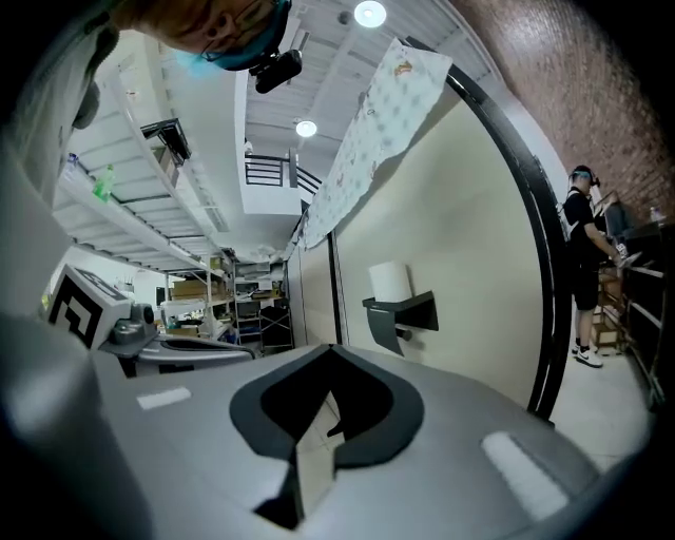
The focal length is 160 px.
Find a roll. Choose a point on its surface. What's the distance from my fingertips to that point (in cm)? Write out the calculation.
Where the fingertips would meet: pixel (324, 340), depth ~ 10.7 cm
Roll: pixel (390, 282), depth ~ 36.7 cm
Forward = object depth - fingertip depth = 36.7 - 10.7 = 26.0 cm
Right of the fingertips ~ 14.2 cm
Down from the fingertips ~ -1.4 cm
Straight-line distance = sqrt(forward**2 + right**2 + down**2) = sqrt(26.0**2 + 14.2**2 + (-1.4)**2) = 29.7 cm
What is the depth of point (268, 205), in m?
2.583
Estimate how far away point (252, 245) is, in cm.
325.6
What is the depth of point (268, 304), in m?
3.199
